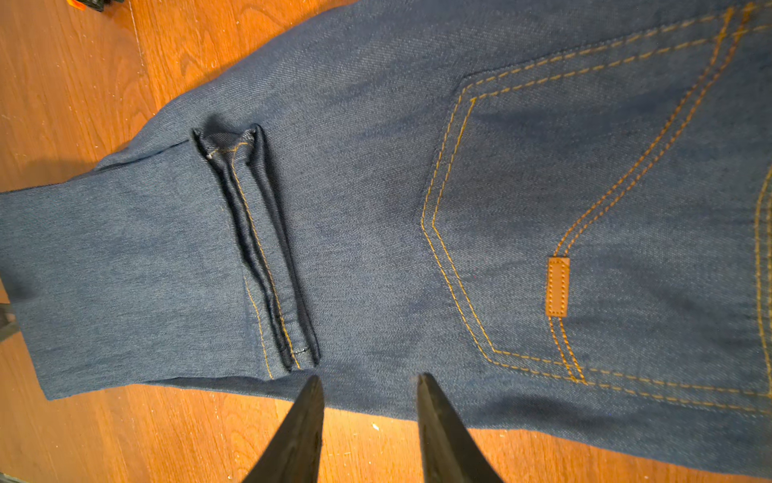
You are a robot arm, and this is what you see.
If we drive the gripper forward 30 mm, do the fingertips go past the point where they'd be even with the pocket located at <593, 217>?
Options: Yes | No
No
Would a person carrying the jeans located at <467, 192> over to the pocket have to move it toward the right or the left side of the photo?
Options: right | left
right
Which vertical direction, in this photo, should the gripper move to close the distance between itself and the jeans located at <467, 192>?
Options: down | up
up
